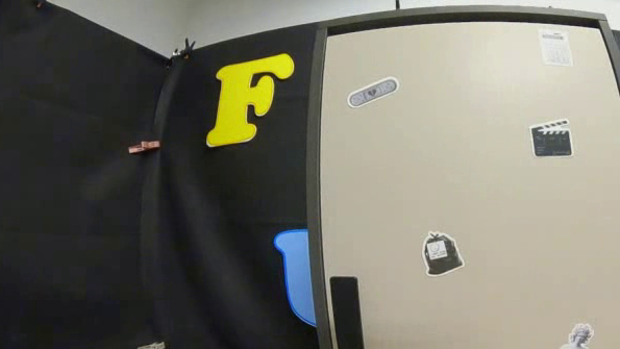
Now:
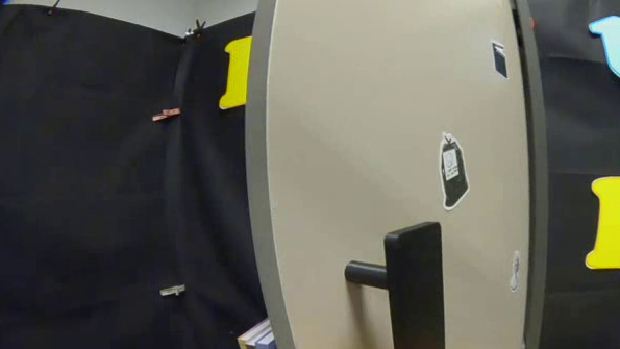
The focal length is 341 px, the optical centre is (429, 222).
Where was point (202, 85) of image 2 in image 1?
[187, 116]
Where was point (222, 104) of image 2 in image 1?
[210, 141]
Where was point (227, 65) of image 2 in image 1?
[218, 95]
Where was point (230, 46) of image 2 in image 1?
[222, 73]
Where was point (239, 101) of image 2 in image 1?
[230, 139]
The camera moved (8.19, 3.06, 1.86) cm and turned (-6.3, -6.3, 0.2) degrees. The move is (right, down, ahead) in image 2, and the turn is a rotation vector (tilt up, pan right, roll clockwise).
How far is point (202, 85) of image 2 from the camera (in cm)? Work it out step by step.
In image 1: (187, 116)
Lens distortion: too large to triangulate
Depth: about 85.4 cm
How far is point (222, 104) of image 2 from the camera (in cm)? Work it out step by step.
In image 1: (210, 141)
Lens distortion: too large to triangulate
Depth: about 85.7 cm
